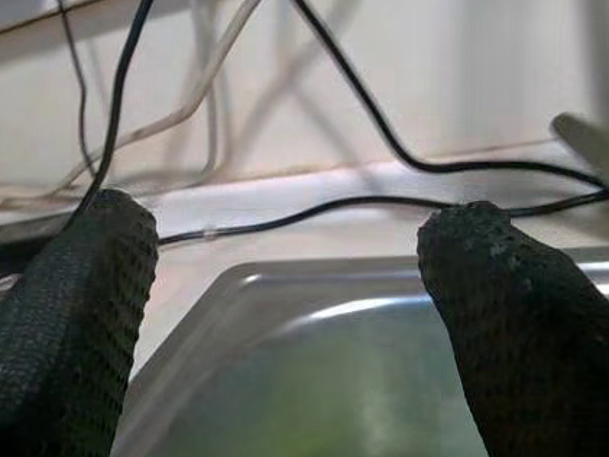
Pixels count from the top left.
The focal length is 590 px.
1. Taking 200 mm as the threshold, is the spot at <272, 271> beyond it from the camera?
yes
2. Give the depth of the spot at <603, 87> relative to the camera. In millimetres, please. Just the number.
356
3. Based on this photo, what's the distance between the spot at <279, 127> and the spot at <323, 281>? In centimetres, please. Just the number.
13.7
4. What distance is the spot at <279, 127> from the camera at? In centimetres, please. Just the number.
43.7
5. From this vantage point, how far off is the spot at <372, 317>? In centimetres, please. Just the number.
33.2
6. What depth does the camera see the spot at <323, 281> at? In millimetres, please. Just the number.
360
